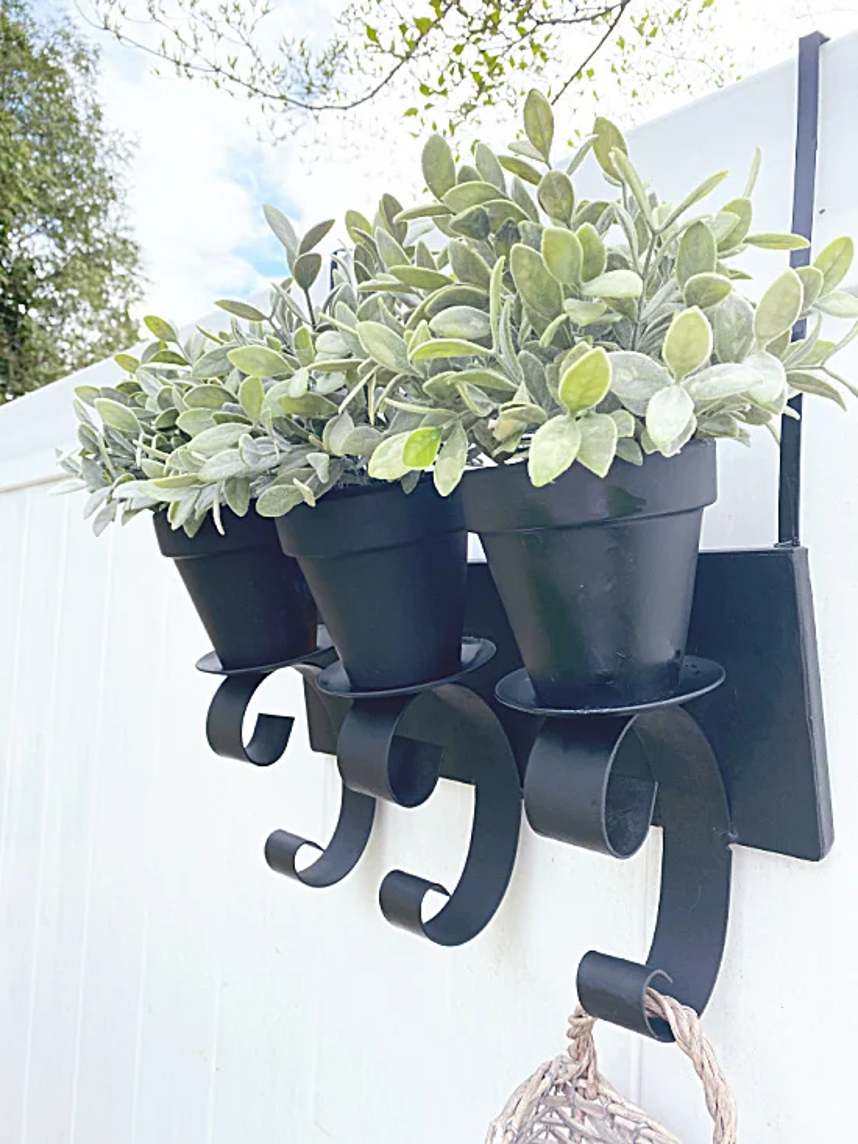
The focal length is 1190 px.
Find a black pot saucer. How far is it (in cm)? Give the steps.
Pixel: (684, 693)
Edges: (498, 701), (723, 681)
Apparent size = sqrt((723 - 498)^2 + (701 - 681)^2) = 226 px
Actual size ≈ 9.9 cm
Distance = focal length * actual size / apparent size = 1190 * 9.9 / 226 = 52.1 cm
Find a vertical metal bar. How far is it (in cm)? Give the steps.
Pixel: (801, 261)
Edges: (787, 542), (815, 31)
Apparent size = sqrt((815 - 787)^2 + (542 - 31)^2) = 512 px
Actual size ≈ 24.2 cm
Distance = focal length * actual size / apparent size = 1190 * 24.2 / 512 = 56.2 cm
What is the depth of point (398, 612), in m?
0.556
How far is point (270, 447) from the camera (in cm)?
52.5
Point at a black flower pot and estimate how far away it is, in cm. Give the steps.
Pixel: (596, 570)
Edges: (587, 470), (599, 707)
Apparent size = sqrt((599 - 587)^2 + (707 - 470)^2) = 237 px
Actual size ≈ 9.4 cm
Distance = focal length * actual size / apparent size = 1190 * 9.4 / 237 = 47.2 cm
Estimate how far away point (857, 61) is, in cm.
56.2
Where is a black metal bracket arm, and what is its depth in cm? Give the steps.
Pixel: (618, 820)
Edges: (612, 717), (671, 1038)
Apparent size = sqrt((671 - 612)^2 + (1038 - 717)^2) = 326 px
Actual size ≈ 15.1 cm
Distance = focal length * actual size / apparent size = 1190 * 15.1 / 326 = 55.1 cm
